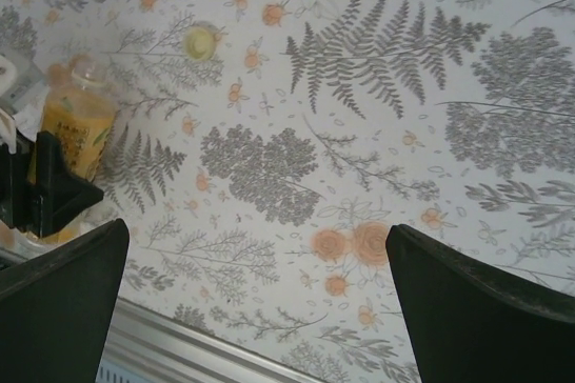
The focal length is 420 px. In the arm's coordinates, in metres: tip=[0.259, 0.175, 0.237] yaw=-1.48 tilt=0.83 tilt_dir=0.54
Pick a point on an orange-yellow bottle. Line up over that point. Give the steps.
Orange-yellow bottle: pixel (80, 111)
Where the gripper would land: (374, 166)
Gap right in the image: about -0.258 m
Gap up in the image: about 0.047 m
Image right, in the arm's axes = (cos(yaw), sin(yaw)) = (cos(-1.48), sin(-1.48)) = (0.091, -0.996)
Image up, in the arm's axes = (-sin(yaw), cos(yaw)) = (0.996, 0.091)
Move = gap right * image right + gap up * image up = -0.258 * (0.091, -0.996) + 0.047 * (0.996, 0.091) = (0.023, 0.261) m
New position = tip + move = (0.259, 0.175) + (0.023, 0.261) = (0.282, 0.436) m
Length of the move = sqrt(0.023^2 + 0.261^2) = 0.262 m
Lined up before moving (within 0.02 m)? 0.262 >= 0.02, so no
